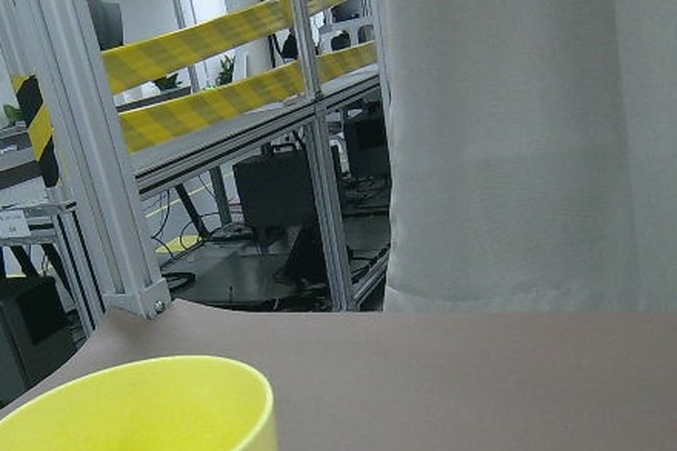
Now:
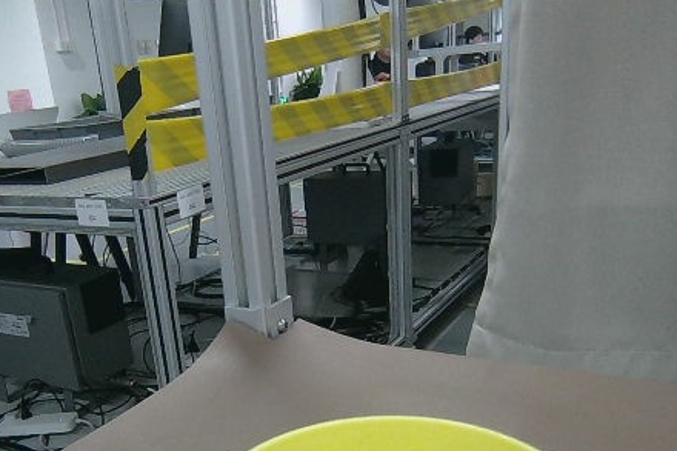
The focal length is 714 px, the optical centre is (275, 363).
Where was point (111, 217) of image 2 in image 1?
[31, 226]
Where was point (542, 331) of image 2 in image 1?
[448, 285]
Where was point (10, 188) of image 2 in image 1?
out of view
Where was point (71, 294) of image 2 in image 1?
[8, 308]
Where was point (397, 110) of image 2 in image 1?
[309, 87]
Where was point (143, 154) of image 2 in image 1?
[53, 161]
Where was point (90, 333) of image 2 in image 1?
[33, 344]
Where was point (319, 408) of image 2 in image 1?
hidden
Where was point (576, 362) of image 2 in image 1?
[483, 310]
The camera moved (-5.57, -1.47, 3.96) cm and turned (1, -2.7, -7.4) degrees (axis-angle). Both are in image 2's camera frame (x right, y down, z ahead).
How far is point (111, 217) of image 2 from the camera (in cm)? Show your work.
Match in image 1: (31, 226)
Lens distortion: small
Without the rotation = (31, 226) rotated by (-1, 2.7, 7.4) degrees = (87, 213)
Shift in x = 87 - 111 = -24 px
Pixels from centre = 87 - 275 = -188 px
Depth = (focal length * move right - pixels from centre * move ahead) / shift = (714 * (-5.57) - (-188) * 3.96) / (-24) = (-3976.98 - (-744.48)) / (-24) = -3232.5 / (-24) = 134.7 cm
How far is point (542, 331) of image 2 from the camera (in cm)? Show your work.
Match in image 1: (448, 285)
Lens distortion: small
Without the rotation = (448, 285) rotated by (-1, 2.7, 7.4) degrees = (492, 322)
Shift in x = 492 - 542 = -50 px
Pixels from centre = 492 - 275 = 217 px
Depth = (focal length * move right - pixels from centre * move ahead) / shift = (714 * (-5.57) - 217 * 3.96) / (-50) = (-3976.98 - 859.32) / (-50) = -4836.3 / (-50) = 96.7 cm
